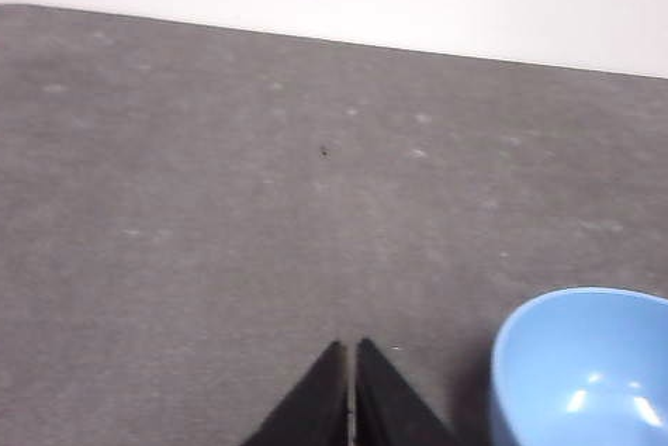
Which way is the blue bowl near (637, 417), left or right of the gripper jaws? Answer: right
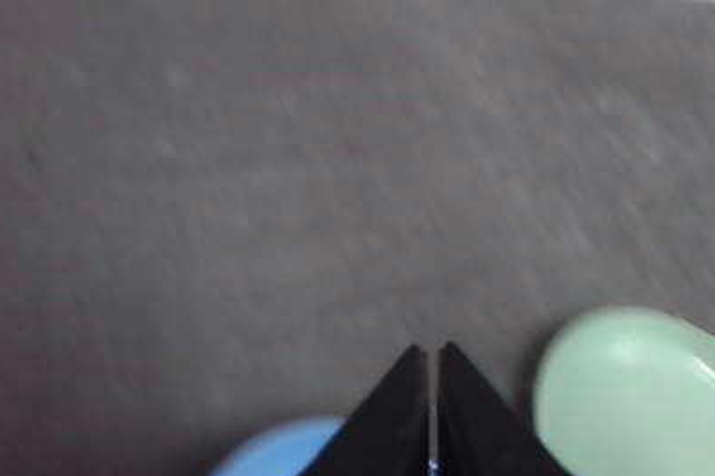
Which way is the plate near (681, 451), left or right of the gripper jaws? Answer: right
